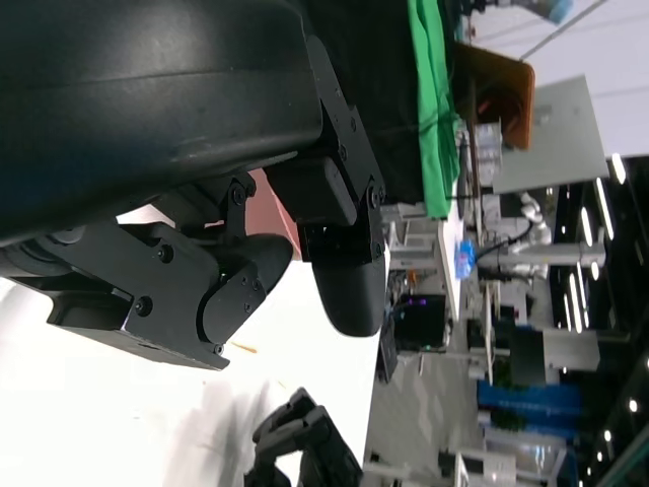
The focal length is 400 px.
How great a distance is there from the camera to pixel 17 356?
0.676ft

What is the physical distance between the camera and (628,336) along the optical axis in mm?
4774

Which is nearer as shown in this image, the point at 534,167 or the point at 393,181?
the point at 393,181

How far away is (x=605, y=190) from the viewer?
4.881 meters

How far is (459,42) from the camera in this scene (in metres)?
1.167

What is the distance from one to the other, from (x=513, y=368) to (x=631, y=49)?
2674mm

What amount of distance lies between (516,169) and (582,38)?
3.126 ft

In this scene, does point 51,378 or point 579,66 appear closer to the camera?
point 51,378

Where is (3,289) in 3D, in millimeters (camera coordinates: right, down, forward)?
(-165, 23, 201)

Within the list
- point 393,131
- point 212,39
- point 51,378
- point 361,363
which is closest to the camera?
point 212,39

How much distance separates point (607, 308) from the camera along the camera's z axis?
4.926 m

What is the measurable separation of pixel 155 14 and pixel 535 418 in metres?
6.006

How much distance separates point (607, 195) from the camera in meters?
4.866

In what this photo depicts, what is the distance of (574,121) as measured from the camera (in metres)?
1.437

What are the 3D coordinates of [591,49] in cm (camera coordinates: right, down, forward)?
(122.9, -91.5, 187.0)

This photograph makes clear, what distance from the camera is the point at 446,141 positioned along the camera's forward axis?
1.119 metres

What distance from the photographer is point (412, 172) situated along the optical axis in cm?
105.6

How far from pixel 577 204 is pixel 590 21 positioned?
3703 millimetres

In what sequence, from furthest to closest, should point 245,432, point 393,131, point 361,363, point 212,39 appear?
1. point 393,131
2. point 361,363
3. point 245,432
4. point 212,39

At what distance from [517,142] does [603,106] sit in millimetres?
1403

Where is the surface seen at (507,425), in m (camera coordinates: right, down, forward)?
(2.267, 2.328, 5.095)

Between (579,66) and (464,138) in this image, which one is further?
(579,66)
